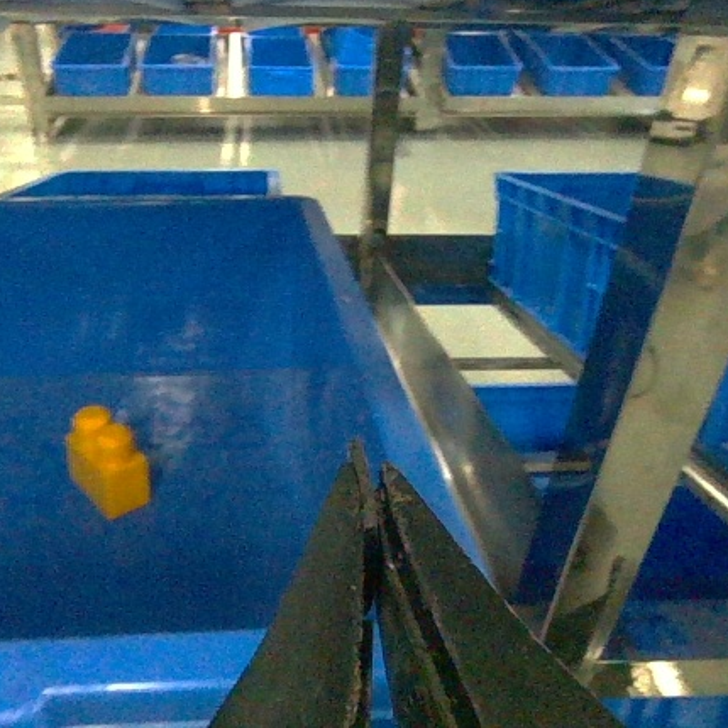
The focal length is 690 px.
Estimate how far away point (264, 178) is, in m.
1.02
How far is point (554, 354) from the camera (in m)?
0.85
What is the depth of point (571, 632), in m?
0.36
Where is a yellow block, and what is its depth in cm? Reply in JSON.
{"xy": [109, 469], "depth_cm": 45.2}
